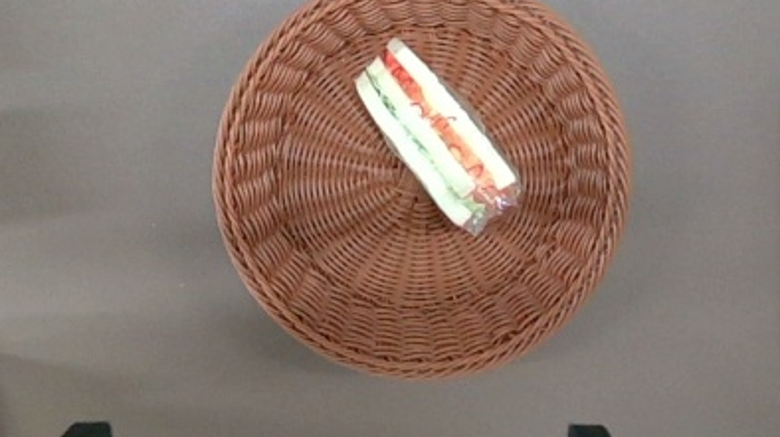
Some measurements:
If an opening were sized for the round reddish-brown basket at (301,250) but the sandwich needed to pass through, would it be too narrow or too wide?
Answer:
too wide
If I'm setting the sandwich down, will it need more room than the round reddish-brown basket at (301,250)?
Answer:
no
